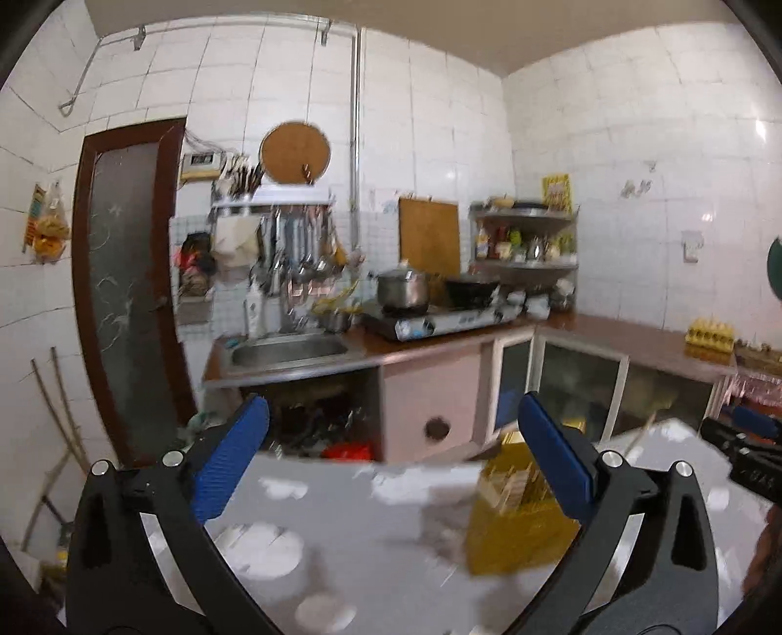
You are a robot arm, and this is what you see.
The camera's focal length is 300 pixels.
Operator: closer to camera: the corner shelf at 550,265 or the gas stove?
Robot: The gas stove.
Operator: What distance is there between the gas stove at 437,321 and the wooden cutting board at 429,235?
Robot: 0.694 meters.
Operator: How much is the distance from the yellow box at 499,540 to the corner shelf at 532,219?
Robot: 1.909 meters.
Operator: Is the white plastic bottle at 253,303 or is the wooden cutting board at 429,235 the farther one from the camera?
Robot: The wooden cutting board.
